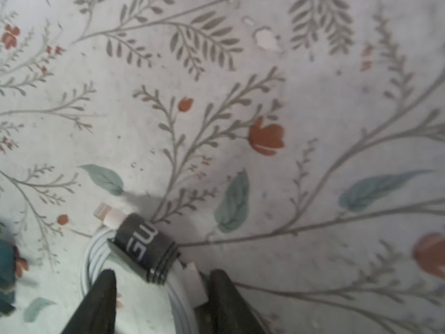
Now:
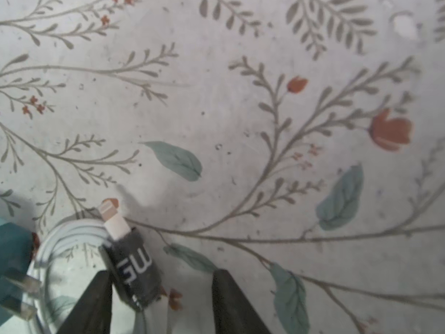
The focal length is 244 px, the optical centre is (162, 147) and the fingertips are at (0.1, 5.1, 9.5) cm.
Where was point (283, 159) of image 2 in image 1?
[183, 170]
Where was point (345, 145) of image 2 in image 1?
[230, 154]
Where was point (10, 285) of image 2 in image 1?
out of view
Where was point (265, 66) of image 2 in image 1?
[159, 91]
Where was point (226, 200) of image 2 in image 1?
[144, 211]
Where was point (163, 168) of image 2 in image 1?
[96, 186]
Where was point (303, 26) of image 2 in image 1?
[184, 52]
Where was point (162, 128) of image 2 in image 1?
[91, 153]
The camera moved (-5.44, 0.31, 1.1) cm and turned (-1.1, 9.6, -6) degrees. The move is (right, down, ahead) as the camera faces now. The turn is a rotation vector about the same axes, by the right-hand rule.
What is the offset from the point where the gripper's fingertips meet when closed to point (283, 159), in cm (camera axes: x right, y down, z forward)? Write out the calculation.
Match in image 1: (183, 170)
Lens distortion: small
Without the rotation = (183, 170) rotated by (1.1, -9.6, 6) degrees = (140, 165)
Disparity in x = 140 - 283 = -143 px
Pixels from centre = 140 - 162 = -22 px
Depth = (focal length * move right - pixels from centre * move ahead) / disparity = (244 * (-5.44) - (-22) * 1.1) / (-143) = (-1327.36 - (-24.2)) / (-143) = -1303.16 / (-143) = 9.1 cm
Right of the camera = (x - centre x) * depth / focal length = (283 - 162) * 9.1 / 244 = 4.5 cm
Down from the camera = (y - centre y) * depth / focal length = (159 - 147) * 9.1 / 244 = 0.4 cm
Offset = (right, down, depth) - fingertips = (4.5, 0.4, 9.1) - (0.1, 5.1, 9.5) = (4.4, -4.7, -0.4) cm
Between the fingers? no
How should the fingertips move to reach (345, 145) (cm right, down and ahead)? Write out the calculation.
Match in image 1: (230, 154)
Lens distortion: small
Without the rotation = (230, 154) rotated by (1.1, -9.6, 6) degrees = (187, 154)
Disparity in x = 187 - 345 = -158 px
Pixels from centre = 187 - 162 = 25 px
Depth = (focal length * move right - pixels from centre * move ahead) / disparity = (244 * (-5.44) - 25 * 1.1) / (-158) = (-1327.36 - 27.5) / (-158) = -1354.86 / (-158) = 8.6 cm
Right of the camera = (x - centre x) * depth / focal length = (345 - 162) * 8.6 / 244 = 6.5 cm
Down from the camera = (y - centre y) * depth / focal length = (145 - 147) * 8.6 / 244 = -0.1 cm
Offset = (right, down, depth) - fingertips = (6.5, -0.1, 8.6) - (0.1, 5.1, 9.5) = (6.4, -5.2, -0.9) cm
Between the fingers? no
